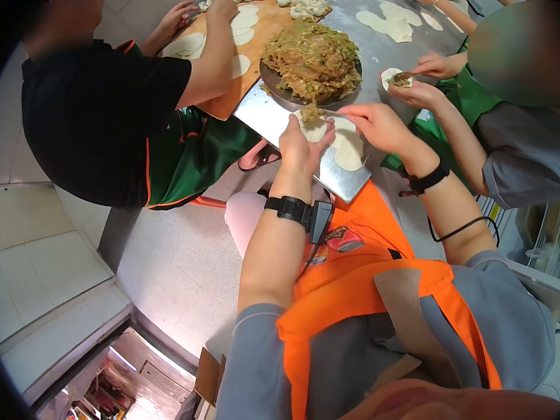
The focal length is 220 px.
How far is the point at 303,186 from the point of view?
13.86 inches

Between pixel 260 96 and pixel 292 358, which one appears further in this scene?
pixel 260 96

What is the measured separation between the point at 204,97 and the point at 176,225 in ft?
3.149

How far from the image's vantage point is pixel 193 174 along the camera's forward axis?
491 millimetres

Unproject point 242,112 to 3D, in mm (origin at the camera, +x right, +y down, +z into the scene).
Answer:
(-88, -224, 455)

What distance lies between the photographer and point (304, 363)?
178mm

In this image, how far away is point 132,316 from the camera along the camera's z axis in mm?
1168

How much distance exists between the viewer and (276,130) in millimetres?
459

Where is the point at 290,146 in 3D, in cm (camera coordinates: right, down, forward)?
(1.7, -10.7, 35.4)

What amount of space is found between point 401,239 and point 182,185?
0.563m

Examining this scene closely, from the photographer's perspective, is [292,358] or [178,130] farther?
[178,130]

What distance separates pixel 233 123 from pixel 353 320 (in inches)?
19.63

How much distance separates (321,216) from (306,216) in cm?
2.6

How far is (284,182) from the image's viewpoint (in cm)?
34.9

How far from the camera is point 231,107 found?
44.5 cm

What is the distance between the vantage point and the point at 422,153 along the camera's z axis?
270 millimetres

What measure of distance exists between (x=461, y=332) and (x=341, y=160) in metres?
0.394

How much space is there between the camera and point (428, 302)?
18.9cm

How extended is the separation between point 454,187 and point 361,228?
285 mm

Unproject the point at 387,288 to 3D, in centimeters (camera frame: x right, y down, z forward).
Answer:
(12.3, 9.1, 21.5)
